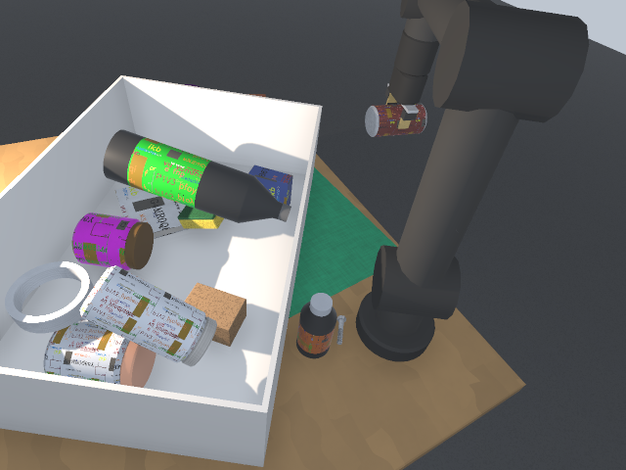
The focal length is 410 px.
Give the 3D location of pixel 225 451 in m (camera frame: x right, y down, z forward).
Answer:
(-0.102, 0.252, 0.474)

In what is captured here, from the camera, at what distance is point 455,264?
1.790ft

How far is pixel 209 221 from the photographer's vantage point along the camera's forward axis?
710 millimetres

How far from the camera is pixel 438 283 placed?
531mm

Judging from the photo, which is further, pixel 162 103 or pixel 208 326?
pixel 162 103

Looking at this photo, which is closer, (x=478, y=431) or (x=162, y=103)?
(x=162, y=103)

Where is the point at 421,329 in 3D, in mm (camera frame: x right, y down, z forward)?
(165, 144, 625)

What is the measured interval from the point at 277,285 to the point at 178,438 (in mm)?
290

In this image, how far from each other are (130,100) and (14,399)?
60.7cm

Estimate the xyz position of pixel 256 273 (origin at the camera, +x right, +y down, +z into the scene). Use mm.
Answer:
(-97, 67, 706)

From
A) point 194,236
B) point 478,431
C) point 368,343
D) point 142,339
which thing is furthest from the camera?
point 478,431

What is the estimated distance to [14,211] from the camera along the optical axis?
56.3cm

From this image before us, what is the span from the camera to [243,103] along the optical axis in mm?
812

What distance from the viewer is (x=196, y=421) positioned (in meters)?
0.41

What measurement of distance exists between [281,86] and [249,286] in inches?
90.77

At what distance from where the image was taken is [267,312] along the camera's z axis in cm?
65.3

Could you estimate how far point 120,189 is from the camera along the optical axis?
2.612ft

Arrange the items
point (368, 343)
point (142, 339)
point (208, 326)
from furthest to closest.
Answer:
point (368, 343), point (208, 326), point (142, 339)

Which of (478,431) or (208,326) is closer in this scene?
(208,326)

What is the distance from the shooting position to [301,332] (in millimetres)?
579

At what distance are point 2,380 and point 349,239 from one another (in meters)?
0.56

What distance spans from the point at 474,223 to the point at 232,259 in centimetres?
153.5

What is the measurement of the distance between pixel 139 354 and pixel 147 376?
57mm
